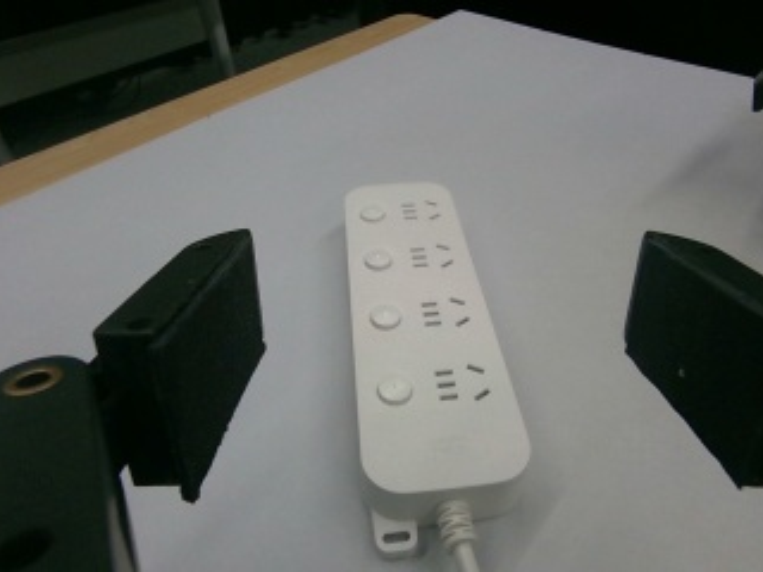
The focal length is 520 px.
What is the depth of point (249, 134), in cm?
46.1
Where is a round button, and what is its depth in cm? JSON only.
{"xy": [394, 387], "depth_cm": 22.3}
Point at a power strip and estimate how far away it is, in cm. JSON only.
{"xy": [444, 446], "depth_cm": 20.4}
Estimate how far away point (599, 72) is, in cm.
56.0
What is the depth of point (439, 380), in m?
0.228
